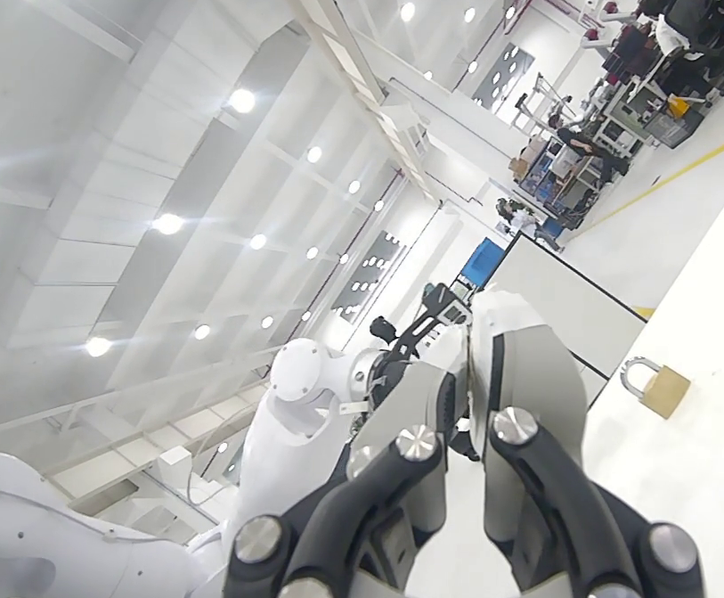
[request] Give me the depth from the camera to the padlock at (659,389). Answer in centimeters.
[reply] About 35.8 centimeters
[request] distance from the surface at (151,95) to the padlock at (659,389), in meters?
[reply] About 3.677 meters
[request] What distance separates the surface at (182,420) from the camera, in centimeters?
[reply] About 592.1 centimeters
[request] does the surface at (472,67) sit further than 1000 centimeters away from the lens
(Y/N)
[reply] N
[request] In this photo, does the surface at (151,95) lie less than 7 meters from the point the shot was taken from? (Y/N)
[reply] Y
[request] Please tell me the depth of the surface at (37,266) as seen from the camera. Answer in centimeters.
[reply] About 334.3 centimeters
